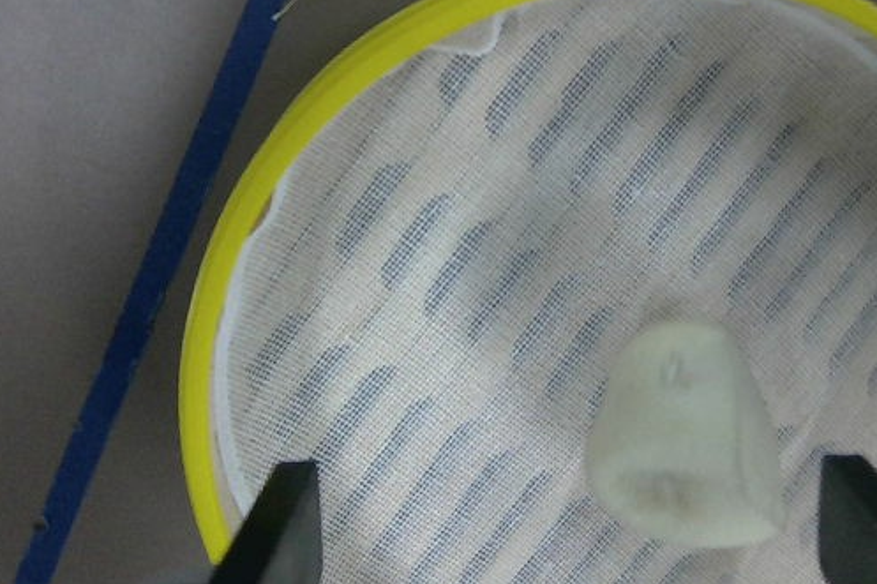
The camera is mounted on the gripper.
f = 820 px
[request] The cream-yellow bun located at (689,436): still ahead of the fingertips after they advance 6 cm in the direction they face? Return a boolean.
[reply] true
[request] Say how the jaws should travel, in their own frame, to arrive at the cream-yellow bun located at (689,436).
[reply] Using the gripper's own axes, the move from the fingertips to the cream-yellow bun located at (689,436) is 1.7 in right, 1.0 in down and 3.1 in forward.
